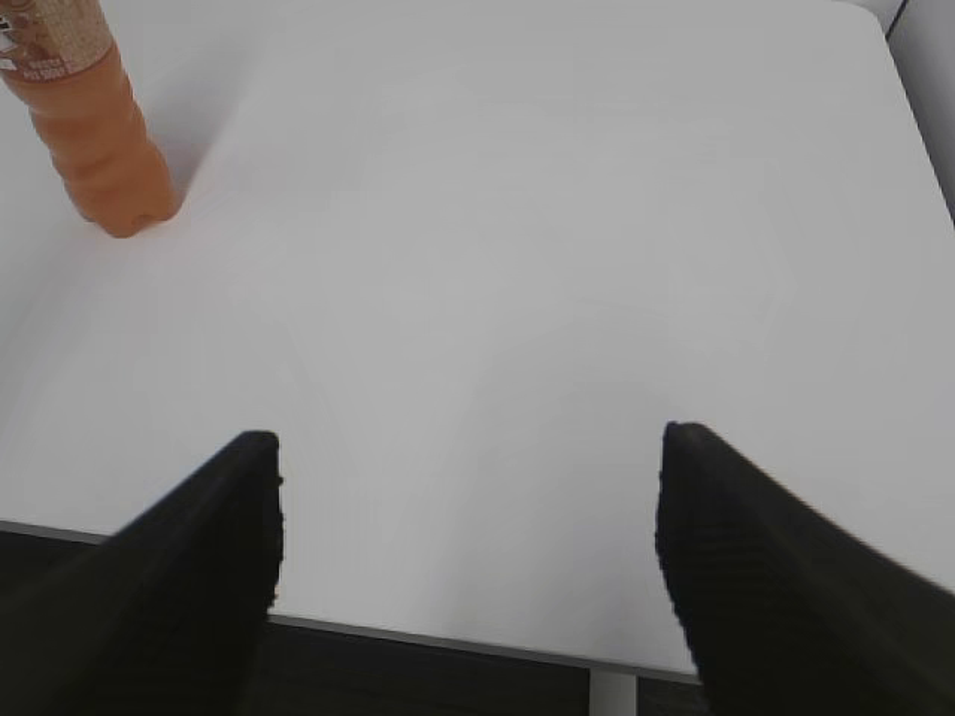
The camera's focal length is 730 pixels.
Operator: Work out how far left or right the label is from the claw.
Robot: Left: 19.6 cm
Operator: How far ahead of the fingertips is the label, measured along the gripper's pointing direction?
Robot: 28.5 cm
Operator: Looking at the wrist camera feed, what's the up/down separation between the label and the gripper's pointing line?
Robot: Up: 5.5 cm
